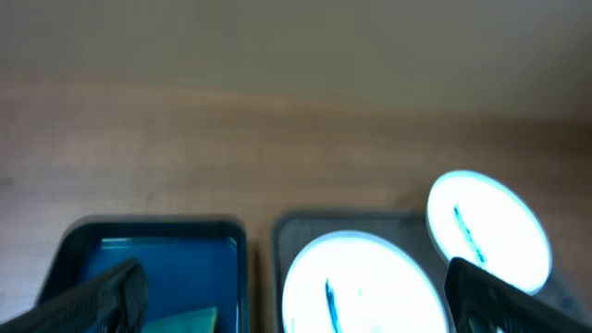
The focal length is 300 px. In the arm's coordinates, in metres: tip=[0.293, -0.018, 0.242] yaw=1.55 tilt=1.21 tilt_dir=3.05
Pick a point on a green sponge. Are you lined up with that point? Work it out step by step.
Green sponge: at (189, 318)
Spot straight below the gripper: below the image
Offset right in the image ≈ -0.061 m
Offset up in the image ≈ 0.048 m
Image right, in the arm's axes = (cos(yaw), sin(yaw)) = (cos(1.55), sin(1.55)) = (0.021, 1.000)
Image up, in the arm's axes = (-sin(yaw), cos(yaw)) = (-1.000, 0.021)
Move = offset right × image right + offset up × image up = -0.061 × (0.021, 1.000) + 0.048 × (-1.000, 0.021) = (-0.049, -0.060) m
Goal = tip + move = (0.293, -0.018) + (-0.049, -0.060) = (0.244, -0.078) m
Length of the move = √((-0.049)² + (-0.060)²) = 0.077 m
Lined up (within 0.02 m)? 0.077 ≥ 0.02, so no
